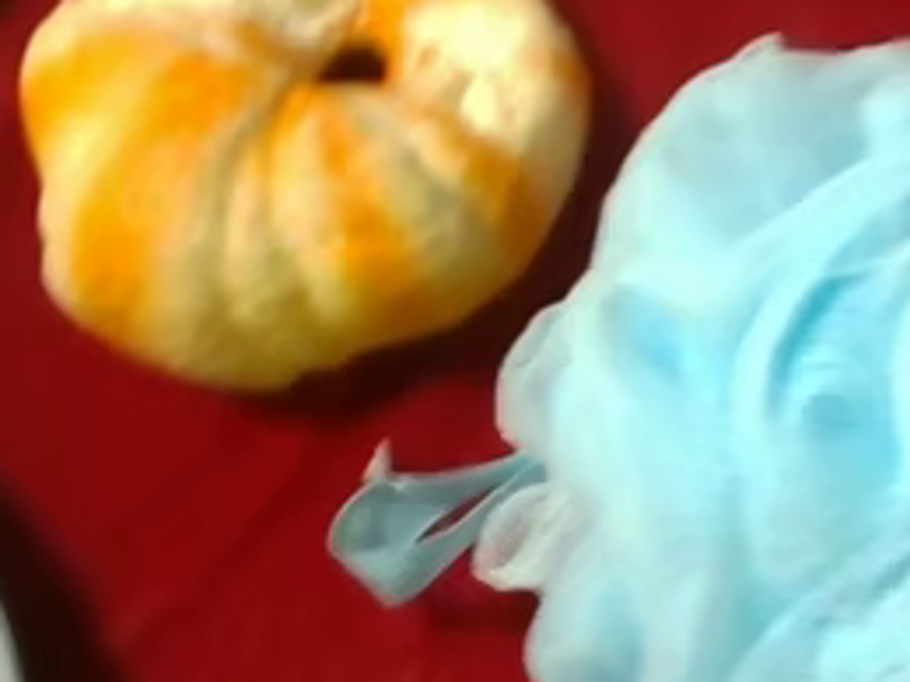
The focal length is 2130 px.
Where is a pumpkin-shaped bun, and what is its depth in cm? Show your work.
Pixel: (267, 215)
Opposite edges: (23, 80), (568, 192)
Apparent size = √((568 − 23)² + (192 − 80)²) = 556 px
Real size ≈ 10.6 cm
Depth = focal length × real size ÷ apparent size = 2130 × 10.6 ÷ 556 = 40.6 cm
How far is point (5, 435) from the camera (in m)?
0.437
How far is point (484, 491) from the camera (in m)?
0.396
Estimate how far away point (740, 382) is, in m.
0.302
